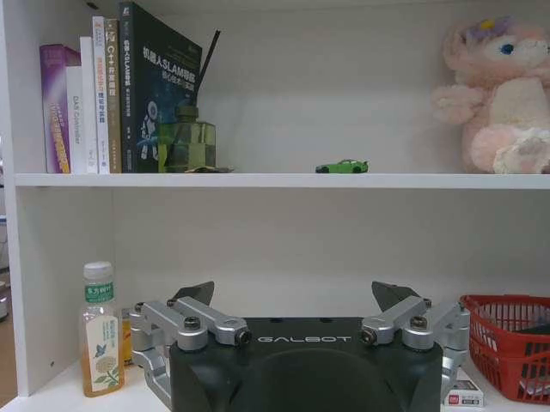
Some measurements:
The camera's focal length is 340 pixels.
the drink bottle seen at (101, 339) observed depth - 51.9 centimetres
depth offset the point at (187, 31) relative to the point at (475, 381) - 11.2 centimetres
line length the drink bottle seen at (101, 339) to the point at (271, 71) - 56.2 centimetres
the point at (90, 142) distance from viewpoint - 52.9 centimetres
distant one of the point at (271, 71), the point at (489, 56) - the point at (271, 71)
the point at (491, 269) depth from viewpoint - 65.8 centimetres
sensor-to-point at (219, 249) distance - 71.5 centimetres
